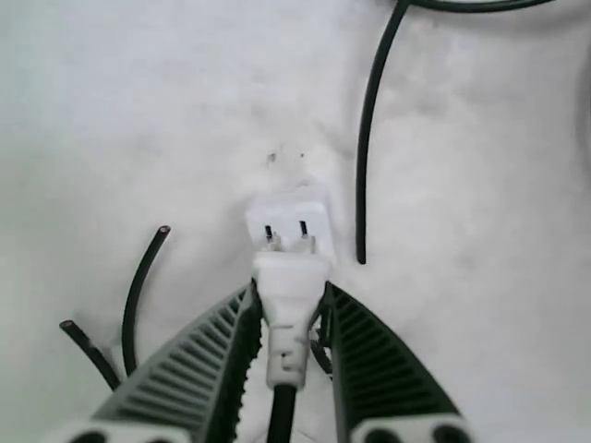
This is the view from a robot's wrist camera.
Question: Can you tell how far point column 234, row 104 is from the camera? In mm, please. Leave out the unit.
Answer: 156

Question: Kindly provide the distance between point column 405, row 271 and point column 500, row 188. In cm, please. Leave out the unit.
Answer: 5.1

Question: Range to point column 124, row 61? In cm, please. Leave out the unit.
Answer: 15.0

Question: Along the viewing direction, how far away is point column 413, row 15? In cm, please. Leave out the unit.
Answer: 14.5

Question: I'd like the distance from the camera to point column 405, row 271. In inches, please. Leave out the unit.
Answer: 7.2

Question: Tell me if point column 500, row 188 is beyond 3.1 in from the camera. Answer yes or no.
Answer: Yes.

